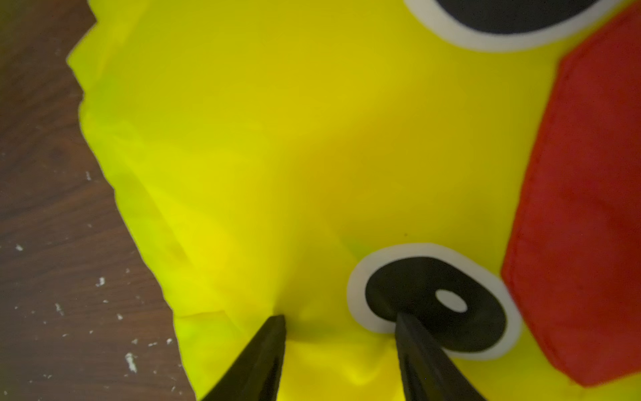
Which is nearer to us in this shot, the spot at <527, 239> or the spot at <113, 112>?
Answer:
the spot at <527, 239>
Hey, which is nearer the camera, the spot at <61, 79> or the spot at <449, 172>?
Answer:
the spot at <449, 172>
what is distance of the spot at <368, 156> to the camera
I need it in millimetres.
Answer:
80 mm
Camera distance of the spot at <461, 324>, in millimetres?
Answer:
86 mm
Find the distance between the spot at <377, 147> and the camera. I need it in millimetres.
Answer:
79 mm
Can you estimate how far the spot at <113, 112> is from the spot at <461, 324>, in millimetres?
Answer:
166 mm
